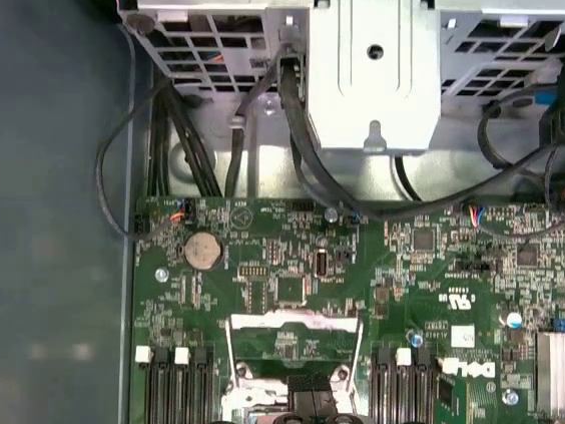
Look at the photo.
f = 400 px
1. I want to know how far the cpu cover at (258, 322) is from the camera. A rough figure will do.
Close to 22cm.
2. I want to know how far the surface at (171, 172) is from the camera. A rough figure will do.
Close to 24cm.
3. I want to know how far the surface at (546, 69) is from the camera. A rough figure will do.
Close to 19cm.
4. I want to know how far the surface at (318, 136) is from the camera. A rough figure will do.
Close to 14cm.
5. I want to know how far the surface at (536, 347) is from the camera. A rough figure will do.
Close to 21cm.
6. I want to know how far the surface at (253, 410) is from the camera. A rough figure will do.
Close to 20cm.
